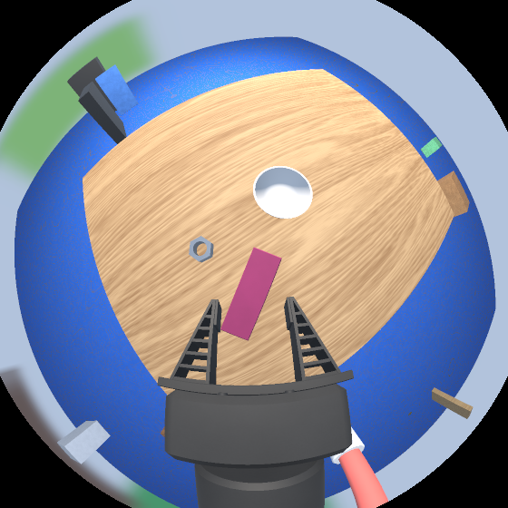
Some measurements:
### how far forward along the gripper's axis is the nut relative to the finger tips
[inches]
4.9

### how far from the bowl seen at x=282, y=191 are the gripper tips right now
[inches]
8.0

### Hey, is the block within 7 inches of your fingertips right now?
Yes.

